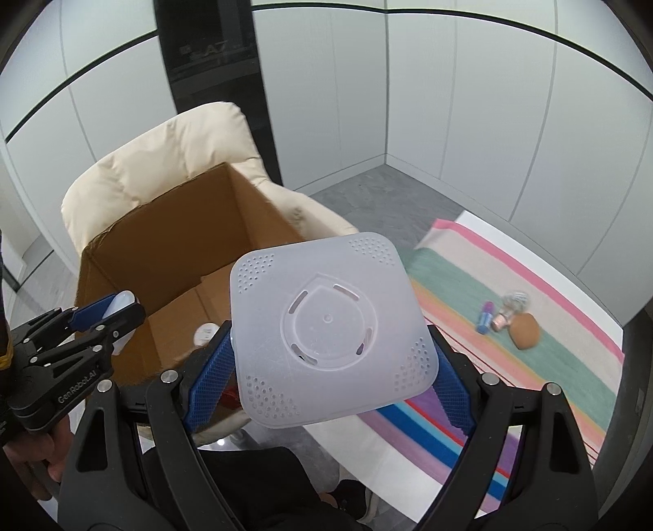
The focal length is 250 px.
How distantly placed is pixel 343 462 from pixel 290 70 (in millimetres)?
1236

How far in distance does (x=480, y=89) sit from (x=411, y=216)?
2.425 feet

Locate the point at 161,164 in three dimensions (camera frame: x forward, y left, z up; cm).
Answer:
(45.5, 37.9, 21.1)

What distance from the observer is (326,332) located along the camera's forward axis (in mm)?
95

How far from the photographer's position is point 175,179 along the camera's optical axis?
0.491m

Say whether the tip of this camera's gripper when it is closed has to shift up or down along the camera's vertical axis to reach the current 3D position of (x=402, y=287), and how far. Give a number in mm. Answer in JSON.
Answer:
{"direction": "up", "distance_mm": 23}

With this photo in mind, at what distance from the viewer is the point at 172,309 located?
42.9cm

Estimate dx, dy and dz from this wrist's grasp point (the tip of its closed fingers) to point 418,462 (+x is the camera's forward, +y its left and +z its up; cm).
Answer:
(8.7, -11.0, -21.4)

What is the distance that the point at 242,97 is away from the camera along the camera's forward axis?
32.62 inches

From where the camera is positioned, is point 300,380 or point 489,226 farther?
point 489,226

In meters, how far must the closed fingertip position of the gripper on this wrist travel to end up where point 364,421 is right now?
0.220

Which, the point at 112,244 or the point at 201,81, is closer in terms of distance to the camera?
the point at 112,244

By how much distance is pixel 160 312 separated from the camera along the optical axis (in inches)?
16.72

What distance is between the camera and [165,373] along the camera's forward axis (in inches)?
2.74

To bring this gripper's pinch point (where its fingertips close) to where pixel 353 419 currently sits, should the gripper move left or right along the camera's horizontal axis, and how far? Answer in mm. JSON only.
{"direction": "right", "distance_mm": 31}

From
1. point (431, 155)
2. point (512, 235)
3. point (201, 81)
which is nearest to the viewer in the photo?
point (201, 81)

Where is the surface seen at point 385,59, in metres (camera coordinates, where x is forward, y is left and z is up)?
(1.049, -0.323, 1.098)

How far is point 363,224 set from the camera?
1.190 m

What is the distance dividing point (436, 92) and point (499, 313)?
3.769ft

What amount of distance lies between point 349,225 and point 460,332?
246 millimetres

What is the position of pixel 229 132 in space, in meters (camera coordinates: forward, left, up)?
(0.491, 0.223, 0.282)

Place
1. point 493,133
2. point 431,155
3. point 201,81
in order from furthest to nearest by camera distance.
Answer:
point 431,155 > point 493,133 > point 201,81

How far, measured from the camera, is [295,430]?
2.038ft

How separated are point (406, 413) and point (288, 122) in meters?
1.152

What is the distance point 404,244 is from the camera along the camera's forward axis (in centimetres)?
108.8

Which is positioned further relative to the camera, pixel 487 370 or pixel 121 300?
pixel 487 370
